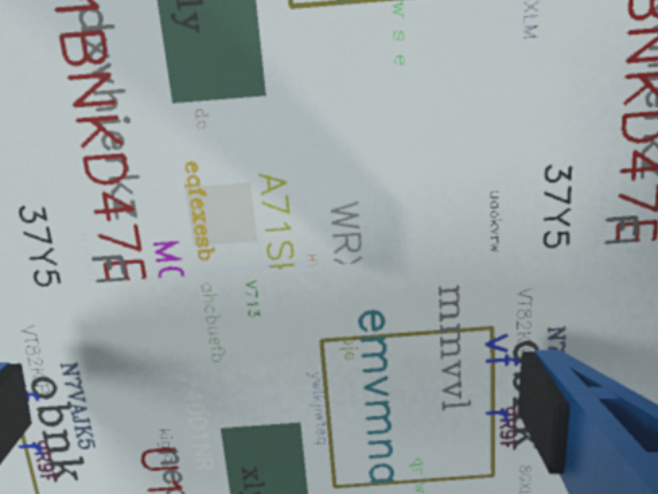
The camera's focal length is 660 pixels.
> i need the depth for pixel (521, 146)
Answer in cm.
11.1 centimeters
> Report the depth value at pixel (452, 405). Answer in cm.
12.7 centimeters
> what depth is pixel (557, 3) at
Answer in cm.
10.4 centimeters
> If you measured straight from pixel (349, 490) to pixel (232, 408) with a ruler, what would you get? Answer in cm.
2.9 centimeters
